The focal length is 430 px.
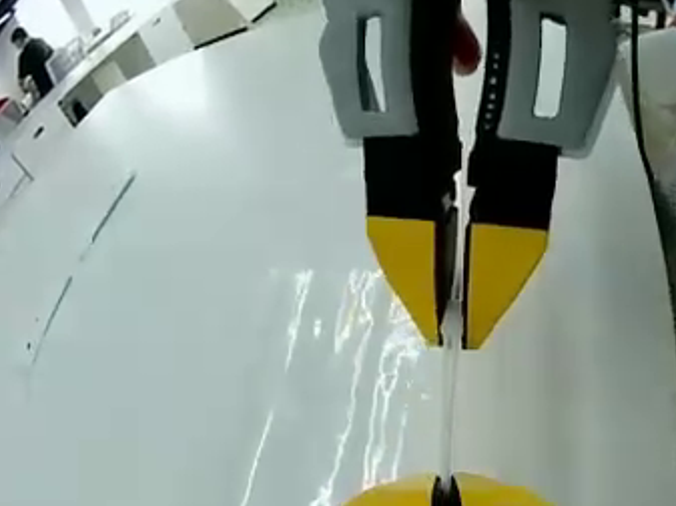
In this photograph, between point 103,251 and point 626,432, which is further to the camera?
point 103,251

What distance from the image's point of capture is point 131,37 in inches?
92.42

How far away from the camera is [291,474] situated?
0.206 m

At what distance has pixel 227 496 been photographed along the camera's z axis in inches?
8.27

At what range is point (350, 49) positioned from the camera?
107 millimetres

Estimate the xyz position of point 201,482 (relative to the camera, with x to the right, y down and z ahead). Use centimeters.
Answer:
(-9.0, 13.3, 22.2)

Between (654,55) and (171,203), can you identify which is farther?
(654,55)

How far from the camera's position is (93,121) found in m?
0.934

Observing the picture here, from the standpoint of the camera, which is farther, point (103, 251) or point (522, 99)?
point (103, 251)

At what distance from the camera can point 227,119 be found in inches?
20.47

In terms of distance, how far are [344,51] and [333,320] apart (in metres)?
0.178

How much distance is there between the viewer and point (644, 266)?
196 millimetres

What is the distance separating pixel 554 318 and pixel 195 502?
236 mm

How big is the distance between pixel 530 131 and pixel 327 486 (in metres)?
0.187

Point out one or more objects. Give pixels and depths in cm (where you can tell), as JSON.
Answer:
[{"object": "white table", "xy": [149, 396], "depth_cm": 28.0}, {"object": "clear plastic zip bag", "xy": [446, 408]}]

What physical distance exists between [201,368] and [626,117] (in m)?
0.377

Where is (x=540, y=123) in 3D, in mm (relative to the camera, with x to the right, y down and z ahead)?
(49, -34, 95)

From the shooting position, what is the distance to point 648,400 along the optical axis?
0.501 ft
